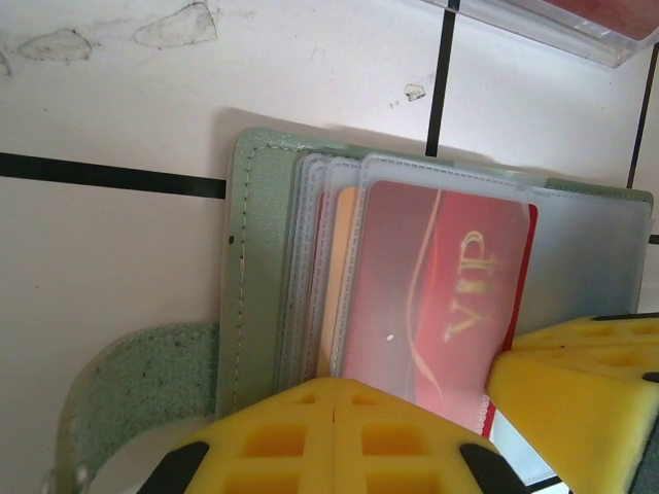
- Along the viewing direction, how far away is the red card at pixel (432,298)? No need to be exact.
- 0.10 m.
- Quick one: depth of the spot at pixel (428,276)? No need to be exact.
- 0.10 m.
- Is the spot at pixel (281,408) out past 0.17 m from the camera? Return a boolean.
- False
